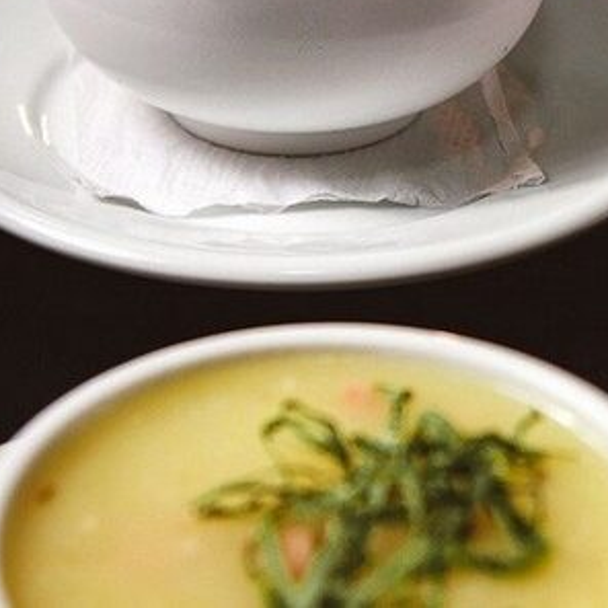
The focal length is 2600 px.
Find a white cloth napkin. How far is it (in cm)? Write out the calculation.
Location: (253, 181)
Edge pixels: (56, 153), (533, 157)
Apparent span = sqrt((533 - 56)**2 + (157 - 153)**2) = 477 px
Physical span ~ 11.1 cm
Distance from the camera = focal length * physical span / apparent span = 2600 * 11.1 / 477 = 60.5 cm
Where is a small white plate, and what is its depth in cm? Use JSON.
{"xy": [323, 243], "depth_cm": 56.5}
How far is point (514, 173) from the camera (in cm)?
58.9
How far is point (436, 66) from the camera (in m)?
0.585
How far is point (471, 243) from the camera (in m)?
0.555
